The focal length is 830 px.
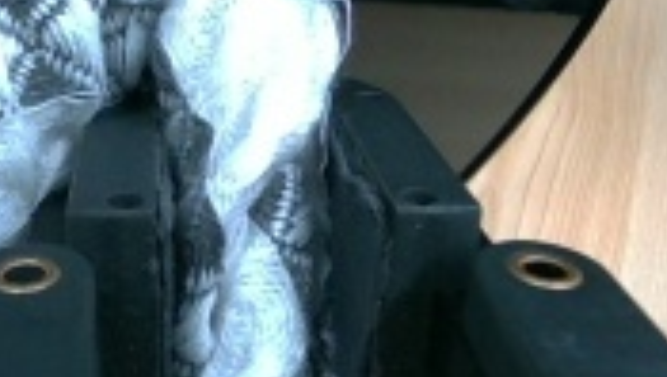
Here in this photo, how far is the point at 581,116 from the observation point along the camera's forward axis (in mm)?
263

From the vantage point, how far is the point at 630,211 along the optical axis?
247 millimetres

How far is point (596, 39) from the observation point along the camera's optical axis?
0.932ft

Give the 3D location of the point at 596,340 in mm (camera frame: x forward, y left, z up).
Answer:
(71, -20, -12)

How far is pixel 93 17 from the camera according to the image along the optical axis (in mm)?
74

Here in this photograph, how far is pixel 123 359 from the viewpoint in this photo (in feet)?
0.221

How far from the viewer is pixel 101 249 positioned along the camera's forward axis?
64mm

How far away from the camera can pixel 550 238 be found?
234 millimetres

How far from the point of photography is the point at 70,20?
2.83 inches

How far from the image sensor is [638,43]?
28.9 cm
